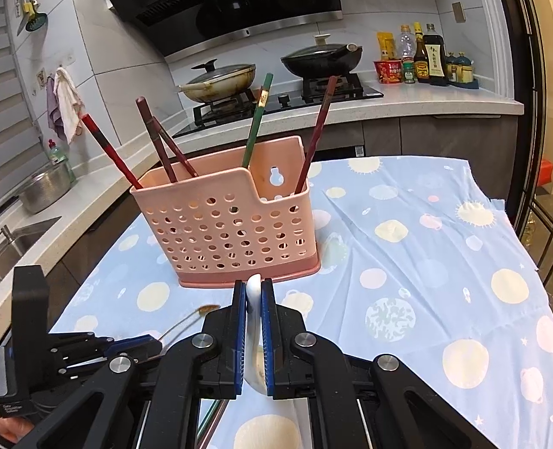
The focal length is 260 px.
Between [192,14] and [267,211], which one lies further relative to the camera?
[192,14]

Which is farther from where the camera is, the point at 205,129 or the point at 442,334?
the point at 205,129

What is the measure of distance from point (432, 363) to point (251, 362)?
0.175 meters

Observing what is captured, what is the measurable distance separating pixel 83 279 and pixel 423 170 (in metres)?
0.763

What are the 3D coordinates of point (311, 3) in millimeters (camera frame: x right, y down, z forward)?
(178, -947, 846)

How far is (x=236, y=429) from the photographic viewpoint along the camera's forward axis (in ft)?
0.557

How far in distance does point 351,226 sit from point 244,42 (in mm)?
1140

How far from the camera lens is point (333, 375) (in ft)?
0.206

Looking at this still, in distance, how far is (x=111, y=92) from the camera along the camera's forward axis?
758 mm

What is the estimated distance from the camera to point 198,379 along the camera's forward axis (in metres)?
0.065

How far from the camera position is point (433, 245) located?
29.0cm

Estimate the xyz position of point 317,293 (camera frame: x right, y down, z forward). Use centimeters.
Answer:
(4.4, 7.3, 27.8)

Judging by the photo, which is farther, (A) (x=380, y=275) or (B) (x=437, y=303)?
(A) (x=380, y=275)

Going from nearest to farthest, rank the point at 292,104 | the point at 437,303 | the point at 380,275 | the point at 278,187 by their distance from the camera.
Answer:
the point at 437,303 → the point at 380,275 → the point at 278,187 → the point at 292,104

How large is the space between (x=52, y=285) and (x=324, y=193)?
58.5 cm

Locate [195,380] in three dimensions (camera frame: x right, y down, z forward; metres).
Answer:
(-0.022, 0.044, 0.063)

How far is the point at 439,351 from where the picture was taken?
0.186 meters

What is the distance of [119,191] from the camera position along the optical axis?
0.639 m

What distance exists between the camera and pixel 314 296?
0.275 m

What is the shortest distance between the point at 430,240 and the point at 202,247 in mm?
277

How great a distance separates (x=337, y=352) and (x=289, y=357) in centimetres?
1.5

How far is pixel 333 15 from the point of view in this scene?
2.944ft

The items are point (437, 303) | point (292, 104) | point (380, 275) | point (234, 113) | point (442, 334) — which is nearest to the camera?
point (442, 334)
